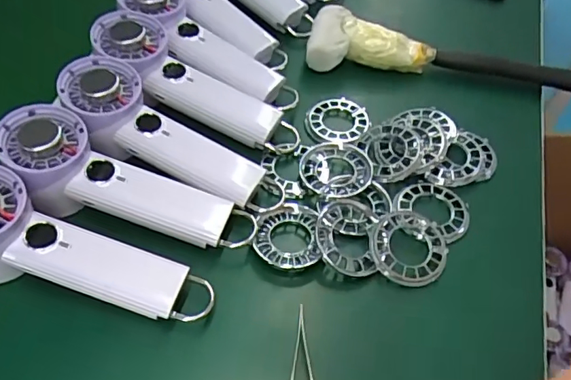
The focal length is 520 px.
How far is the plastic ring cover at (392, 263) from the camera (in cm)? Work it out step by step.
Opposite edges: (369, 249), (448, 249)
Real size ≈ 5.8 cm
Apparent size = 448 − 369 = 79 px
Depth = focal length × real size / apparent size = 520 × 5.8 / 79 = 38.2 cm
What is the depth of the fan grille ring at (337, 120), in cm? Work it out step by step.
Opposite edges: (304, 120), (370, 121)
Real size ≈ 5.9 cm
Apparent size = √((370 − 304)² + (121 − 120)²) = 66 px
Depth = focal length × real size / apparent size = 520 × 5.9 / 66 = 46.5 cm
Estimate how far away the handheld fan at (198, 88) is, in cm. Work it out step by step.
Opposite edges: (97, 18), (275, 146)
Real size ≈ 18.9 cm
Apparent size = √((275 − 97)² + (146 − 18)²) = 219 px
Depth = focal length × real size / apparent size = 520 × 18.9 / 219 = 44.9 cm
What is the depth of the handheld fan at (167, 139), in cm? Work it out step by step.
Opposite edges: (64, 68), (244, 207)
Real size ≈ 17.8 cm
Apparent size = √((244 − 64)² + (207 − 68)²) = 227 px
Depth = focal length × real size / apparent size = 520 × 17.8 / 227 = 40.8 cm
